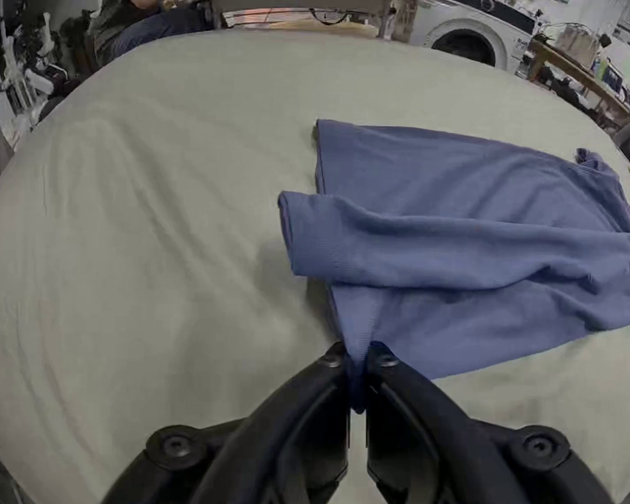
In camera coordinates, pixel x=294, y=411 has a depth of 68 mm.
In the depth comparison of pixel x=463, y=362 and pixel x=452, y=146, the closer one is pixel x=463, y=362.
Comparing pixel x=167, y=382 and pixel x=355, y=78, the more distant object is pixel x=355, y=78.
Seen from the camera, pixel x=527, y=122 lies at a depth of 327 mm.
